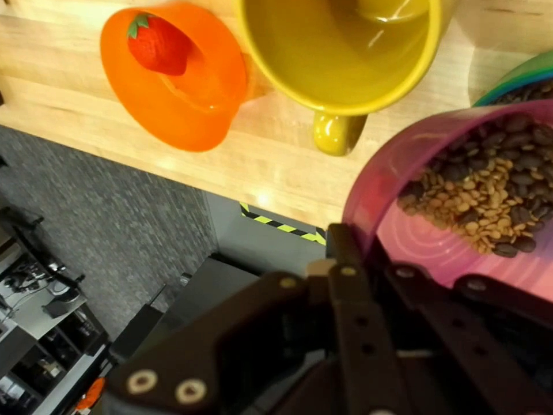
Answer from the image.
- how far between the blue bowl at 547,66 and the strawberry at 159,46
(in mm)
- Close to 244 mm.
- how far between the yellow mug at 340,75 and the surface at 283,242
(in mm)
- Close to 2249 mm.
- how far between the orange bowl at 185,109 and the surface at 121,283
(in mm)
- Close to 3886 mm.
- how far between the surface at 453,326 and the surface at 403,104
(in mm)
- Close to 223 mm.
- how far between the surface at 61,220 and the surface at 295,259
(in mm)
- Close to 2239 mm.
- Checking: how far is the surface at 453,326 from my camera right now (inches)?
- I'd say 3.7 in.
